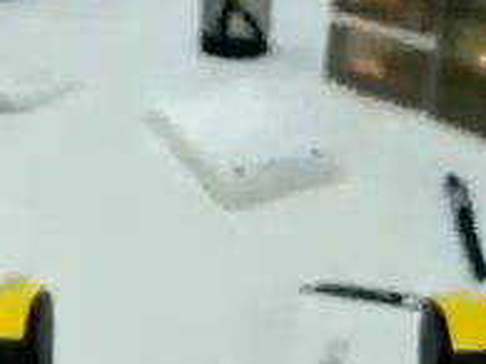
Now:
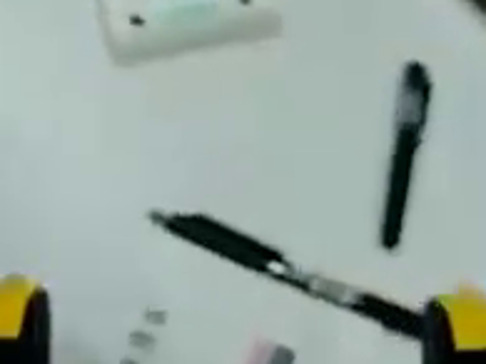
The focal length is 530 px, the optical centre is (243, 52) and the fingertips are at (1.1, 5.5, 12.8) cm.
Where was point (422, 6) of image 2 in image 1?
[441, 142]
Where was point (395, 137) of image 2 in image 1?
[455, 218]
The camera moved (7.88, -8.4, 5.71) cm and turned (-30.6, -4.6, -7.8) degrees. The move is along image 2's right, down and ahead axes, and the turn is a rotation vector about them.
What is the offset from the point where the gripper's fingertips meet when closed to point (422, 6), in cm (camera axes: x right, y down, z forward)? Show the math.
Match in image 1: (441, 142)
Lens distortion: too large to triangulate
Depth ≈ 31.7 cm
Right of the camera ≈ 11.2 cm
Down from the camera ≈ -2.9 cm
From the fingertips = (right, down, depth) - fingertips = (11.2, -2.9, 31.7) - (1.1, 5.5, 12.8) = (10.1, -8.4, 18.9) cm
Would closing now pinch that exact spot? no
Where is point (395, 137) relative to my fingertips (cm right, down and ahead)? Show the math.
Match in image 1: (455, 218)
Lens distortion: too large to triangulate
Depth ≈ 25.2 cm
Right of the camera ≈ 7.5 cm
Down from the camera ≈ 4.2 cm
From the fingertips = (right, down, depth) - fingertips = (7.5, 4.2, 25.2) - (1.1, 5.5, 12.8) = (6.4, -1.3, 12.4) cm
Would closing now pinch that exact spot? no
